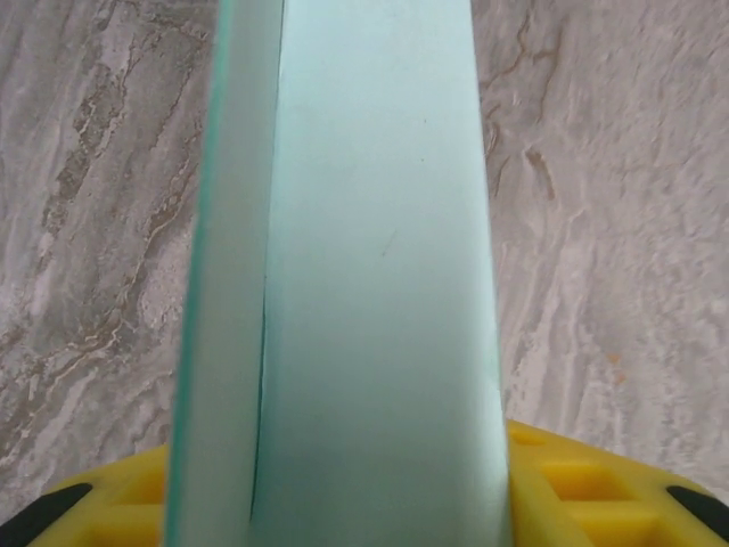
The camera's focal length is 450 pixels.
1. What's the straight distance from the spot at pixel [254, 238] over to the paper box at [376, 262] (inches)?
0.7
2. how far away is the paper box at [376, 262] from the camera in this shot
I need it in inches.
2.6
3. Need the closer of the spot at pixel [57, 66] and the spot at pixel [461, 177] to the camera.
spot at pixel [461, 177]
4. How far into the scene is the spot at pixel [272, 413], counting from the camera (inches)?
2.4
5. Assess if the spot at pixel [254, 238] is at a larger distance from the camera than the spot at pixel [157, 342]. Return a boolean.
false
6. dist the spot at pixel [272, 413] to the spot at pixel [461, 177] (inches)?
1.8
7. I'd like the distance from the camera to the spot at pixel [301, 323]. I need it in inches.
2.5
8. Checking: how far is the spot at pixel [100, 263] from my camera right now (inches)?
10.8
